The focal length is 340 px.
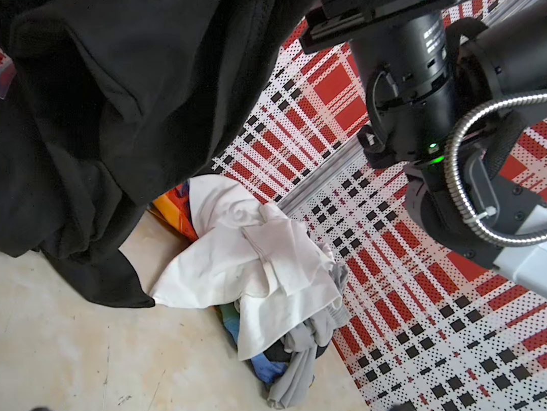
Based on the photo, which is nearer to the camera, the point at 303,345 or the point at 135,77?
the point at 135,77

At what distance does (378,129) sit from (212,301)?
292mm

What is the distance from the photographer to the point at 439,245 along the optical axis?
2.676 feet

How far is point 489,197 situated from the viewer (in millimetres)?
265

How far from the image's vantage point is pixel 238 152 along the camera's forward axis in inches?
32.38

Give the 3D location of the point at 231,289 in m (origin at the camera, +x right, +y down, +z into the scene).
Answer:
(-0.059, 0.107, 0.452)

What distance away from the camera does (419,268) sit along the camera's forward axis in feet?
2.692

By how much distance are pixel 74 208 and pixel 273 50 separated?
0.170 metres

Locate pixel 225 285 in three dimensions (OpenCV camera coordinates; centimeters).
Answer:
(-6.8, 10.3, 45.4)

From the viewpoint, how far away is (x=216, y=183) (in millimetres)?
548

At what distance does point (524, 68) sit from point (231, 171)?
648mm

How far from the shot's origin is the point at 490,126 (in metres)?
0.282

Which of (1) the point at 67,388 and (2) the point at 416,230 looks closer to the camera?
(1) the point at 67,388

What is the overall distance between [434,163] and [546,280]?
115 millimetres

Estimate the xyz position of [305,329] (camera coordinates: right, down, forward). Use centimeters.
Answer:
(3.7, 15.0, 44.4)

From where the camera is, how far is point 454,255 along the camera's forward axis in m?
0.798

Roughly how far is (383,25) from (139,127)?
0.158 metres

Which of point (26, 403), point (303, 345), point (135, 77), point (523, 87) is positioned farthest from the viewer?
point (303, 345)

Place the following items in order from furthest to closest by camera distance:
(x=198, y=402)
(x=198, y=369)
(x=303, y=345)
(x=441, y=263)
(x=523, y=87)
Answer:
1. (x=441, y=263)
2. (x=303, y=345)
3. (x=198, y=369)
4. (x=198, y=402)
5. (x=523, y=87)

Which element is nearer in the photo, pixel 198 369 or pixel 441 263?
pixel 198 369

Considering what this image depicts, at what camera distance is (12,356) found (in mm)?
221

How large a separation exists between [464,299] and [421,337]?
113mm

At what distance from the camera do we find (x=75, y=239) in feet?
0.843
